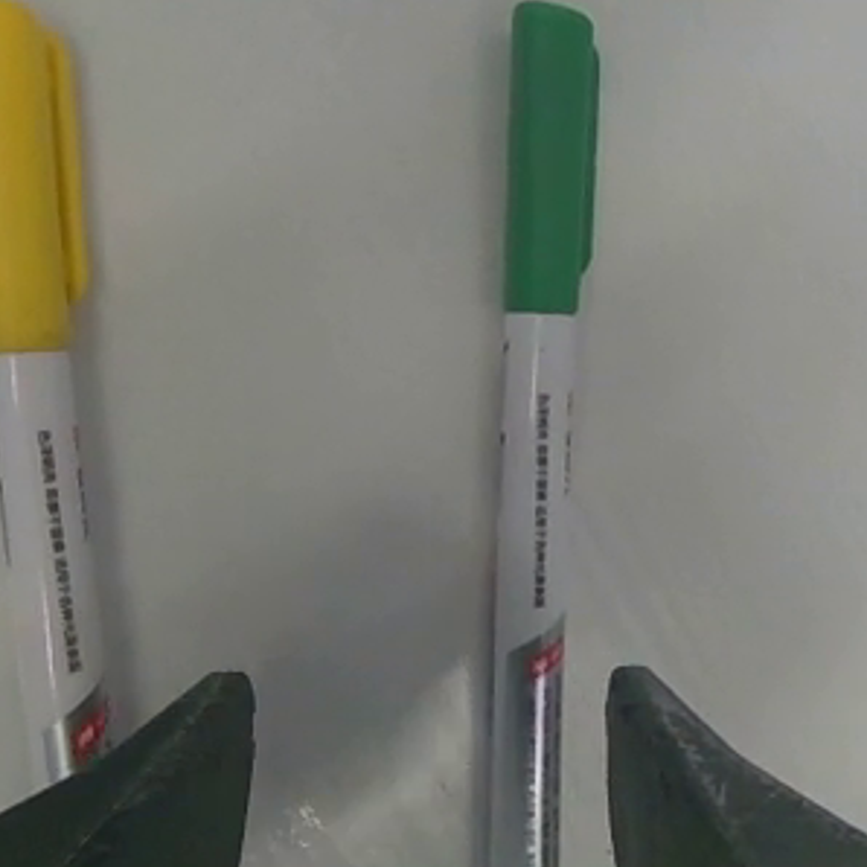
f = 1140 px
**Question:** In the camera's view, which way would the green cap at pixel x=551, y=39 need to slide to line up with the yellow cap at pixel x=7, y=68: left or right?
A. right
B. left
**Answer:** B

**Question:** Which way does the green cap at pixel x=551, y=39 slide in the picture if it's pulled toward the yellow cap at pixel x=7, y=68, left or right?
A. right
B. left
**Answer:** B

